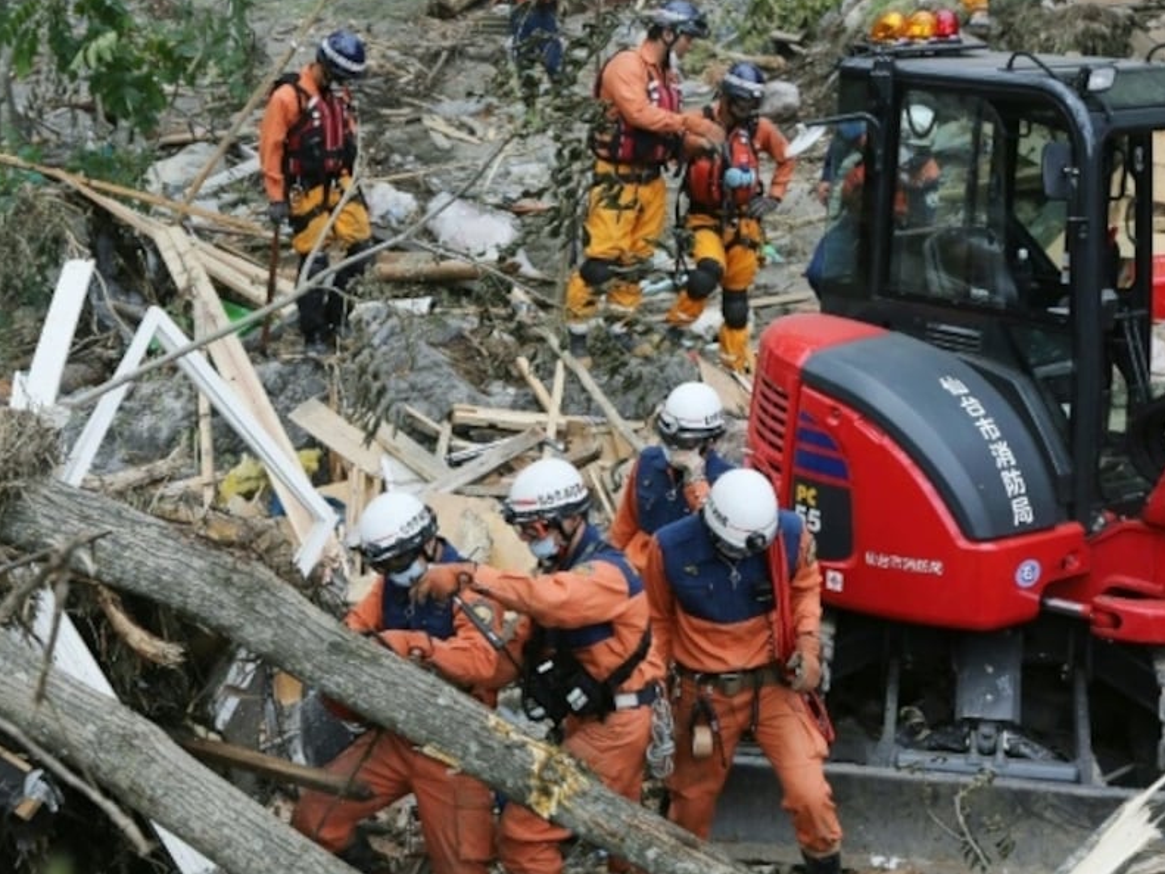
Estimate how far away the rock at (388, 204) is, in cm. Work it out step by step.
Endpoints: (367, 204), (420, 204)
True size ≈ 32.6 cm
Size in the image = 420 - 367 = 53 px
Focal length ≈ 2060 px
Depth = focal length * true size / size in the image = 2060 * 32.6 / 53 = 1267.1 cm
